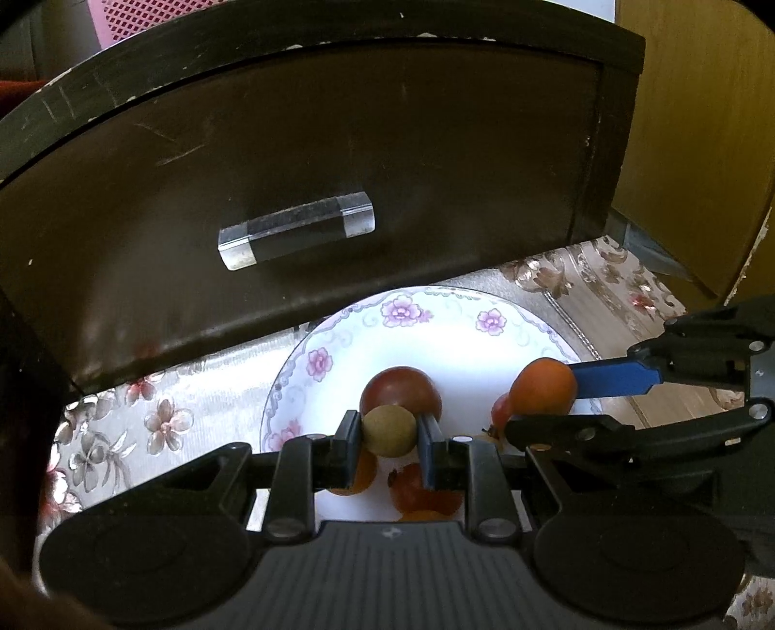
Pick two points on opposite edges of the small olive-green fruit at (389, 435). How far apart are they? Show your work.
Physical span: about 2.2 cm
Endpoints: (388, 404), (390, 458)
Span in the image = sqrt((390 - 388)^2 + (458 - 404)^2) = 54 px
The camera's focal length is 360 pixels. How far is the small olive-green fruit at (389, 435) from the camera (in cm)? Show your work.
Depth = focal length * physical span / span in the image = 360 * 2.2 / 54 = 14.7 cm
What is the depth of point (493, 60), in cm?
15.7
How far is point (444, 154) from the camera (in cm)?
19.9
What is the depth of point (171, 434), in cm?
20.5
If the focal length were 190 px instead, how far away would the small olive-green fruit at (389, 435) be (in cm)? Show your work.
Depth = focal length * physical span / span in the image = 190 * 2.2 / 54 = 7.7 cm
